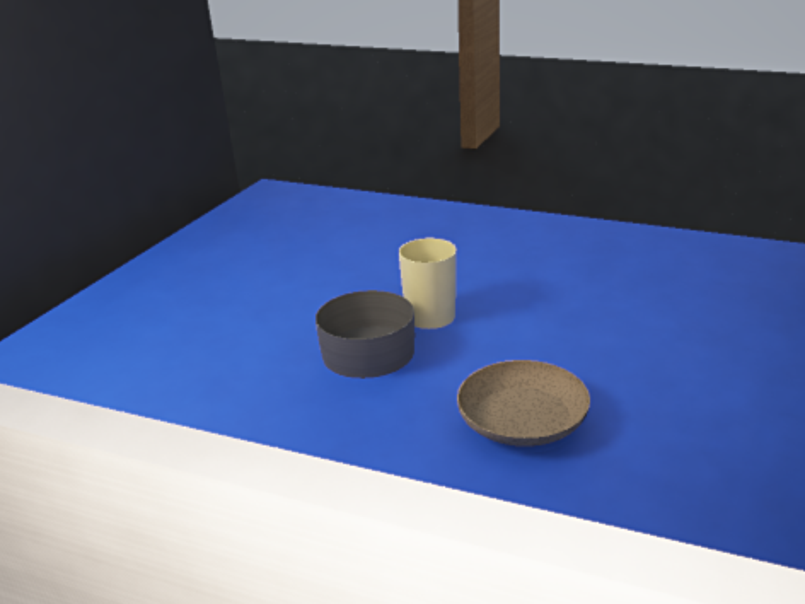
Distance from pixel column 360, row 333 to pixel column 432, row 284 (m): 0.109 m
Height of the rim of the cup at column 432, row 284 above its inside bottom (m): 0.090 m
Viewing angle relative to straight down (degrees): 61 deg
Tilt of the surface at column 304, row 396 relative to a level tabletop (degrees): 0 deg
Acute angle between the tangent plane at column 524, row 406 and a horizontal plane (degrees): 0 deg
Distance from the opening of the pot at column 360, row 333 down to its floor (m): 0.049 m
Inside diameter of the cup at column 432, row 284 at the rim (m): 0.067 m
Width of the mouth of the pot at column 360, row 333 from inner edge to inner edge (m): 0.112 m
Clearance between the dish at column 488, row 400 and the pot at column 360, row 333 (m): 0.094 m
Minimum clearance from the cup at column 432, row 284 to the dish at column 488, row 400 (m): 0.137 m
